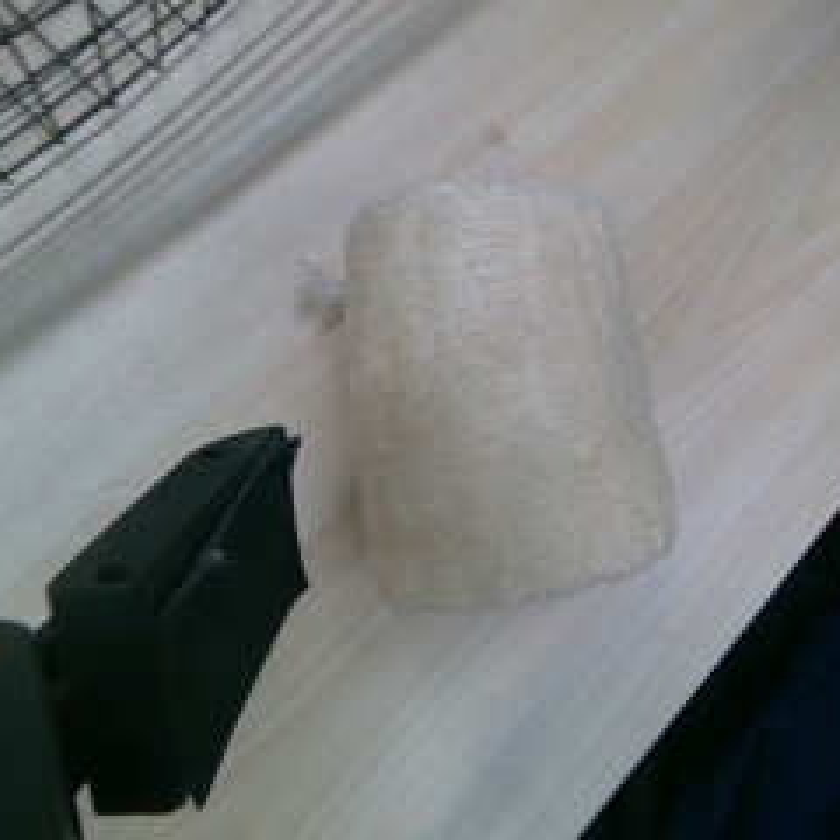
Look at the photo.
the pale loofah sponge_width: 2.2 inches.
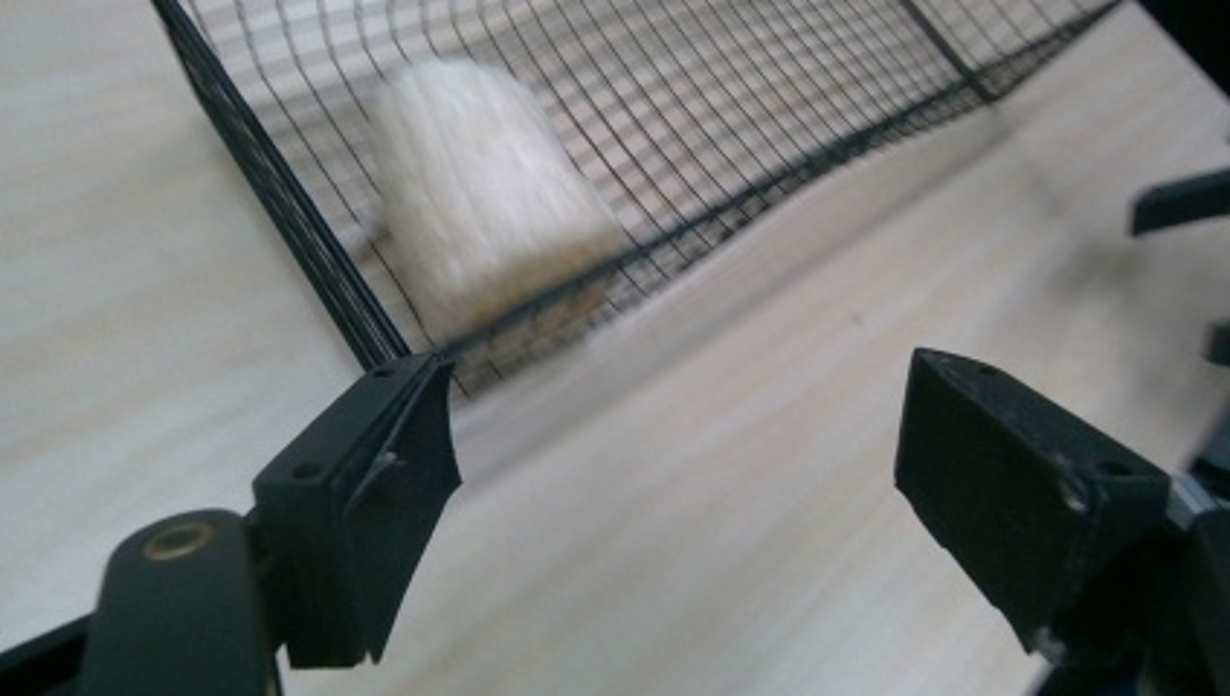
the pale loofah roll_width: 2.2 inches.
